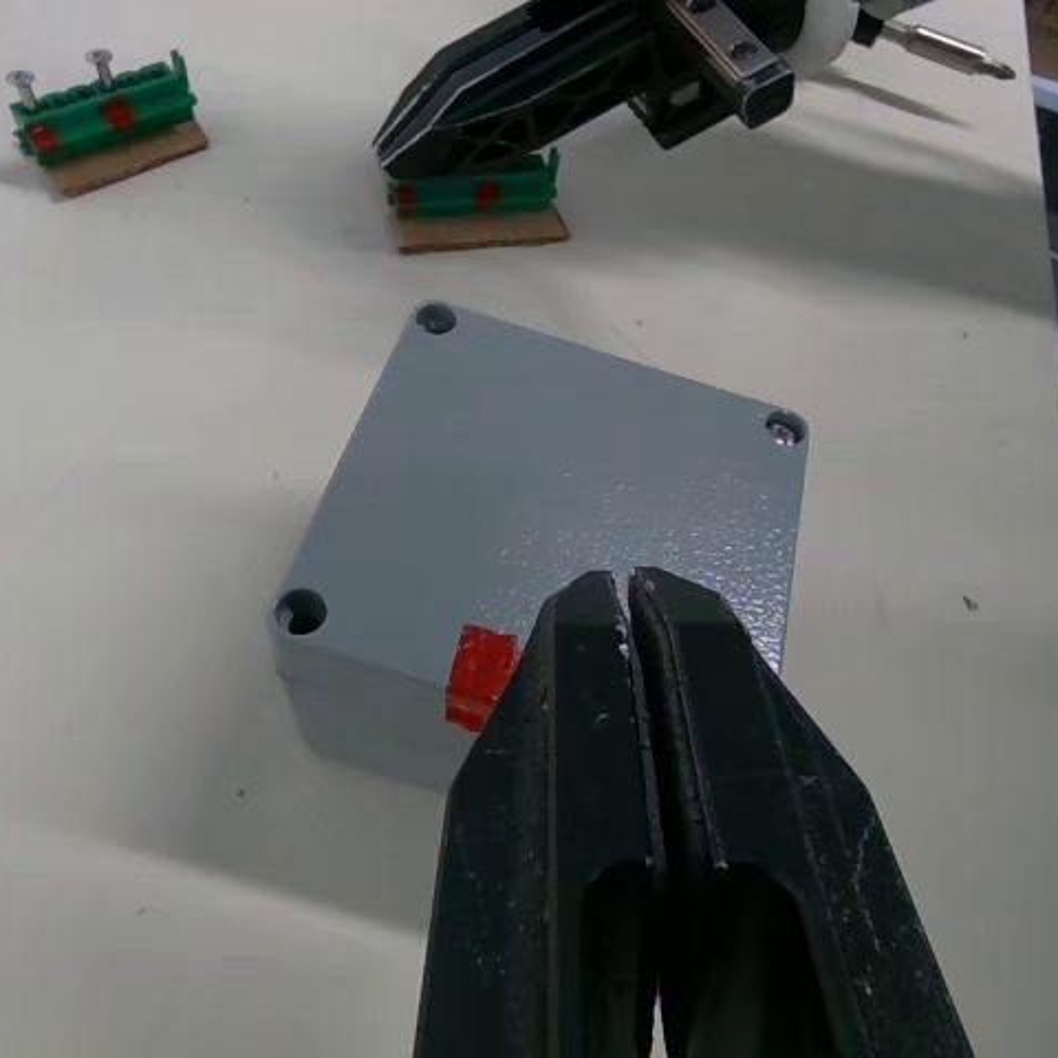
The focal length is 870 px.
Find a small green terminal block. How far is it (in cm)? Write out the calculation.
Position in the image: (527, 186)
Endpoints: (394, 208), (556, 177)
Size in the image = √((556 − 394)² + (208 − 177)²) = 165 px
True size ≈ 4.6 cm
Depth = focal length × true size ÷ size in the image = 870 × 4.6 ÷ 165 = 24.3 cm
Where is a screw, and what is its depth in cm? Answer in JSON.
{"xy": [23, 78], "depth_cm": 21.7}
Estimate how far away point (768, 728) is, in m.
0.066
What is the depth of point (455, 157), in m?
0.224
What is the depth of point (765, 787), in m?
0.062
